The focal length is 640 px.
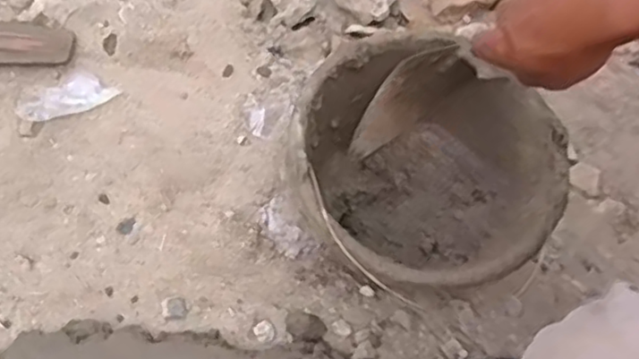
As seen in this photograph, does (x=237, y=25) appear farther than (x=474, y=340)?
Yes

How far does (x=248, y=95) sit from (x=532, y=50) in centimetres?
36.9

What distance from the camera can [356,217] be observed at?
0.67 meters

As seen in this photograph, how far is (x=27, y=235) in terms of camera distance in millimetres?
635

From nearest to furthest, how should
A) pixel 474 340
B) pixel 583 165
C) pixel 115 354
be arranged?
pixel 115 354
pixel 474 340
pixel 583 165

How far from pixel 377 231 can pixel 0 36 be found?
486mm

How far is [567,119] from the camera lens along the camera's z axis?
2.657 ft

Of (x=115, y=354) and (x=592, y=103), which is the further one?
(x=592, y=103)

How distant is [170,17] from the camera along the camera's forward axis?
0.79 meters

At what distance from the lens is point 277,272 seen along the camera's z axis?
653 mm

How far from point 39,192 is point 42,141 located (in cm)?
6.0

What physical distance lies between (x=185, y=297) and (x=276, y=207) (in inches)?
5.41

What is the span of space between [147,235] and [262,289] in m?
0.14

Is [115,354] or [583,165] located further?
[583,165]

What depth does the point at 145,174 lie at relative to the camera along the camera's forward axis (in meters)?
0.68

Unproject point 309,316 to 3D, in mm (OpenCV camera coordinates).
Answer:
(-12, 136, 629)

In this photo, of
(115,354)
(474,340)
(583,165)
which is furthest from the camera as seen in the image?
(583,165)

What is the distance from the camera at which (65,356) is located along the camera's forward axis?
569mm

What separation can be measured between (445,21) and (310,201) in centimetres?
47.7

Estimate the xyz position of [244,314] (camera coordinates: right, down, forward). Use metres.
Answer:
(-0.077, 0.137, 0.633)

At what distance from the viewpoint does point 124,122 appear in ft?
2.33

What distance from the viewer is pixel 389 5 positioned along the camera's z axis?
87.7cm

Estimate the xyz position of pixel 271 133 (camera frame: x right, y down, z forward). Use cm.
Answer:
(-5.7, -5.0, 73.6)
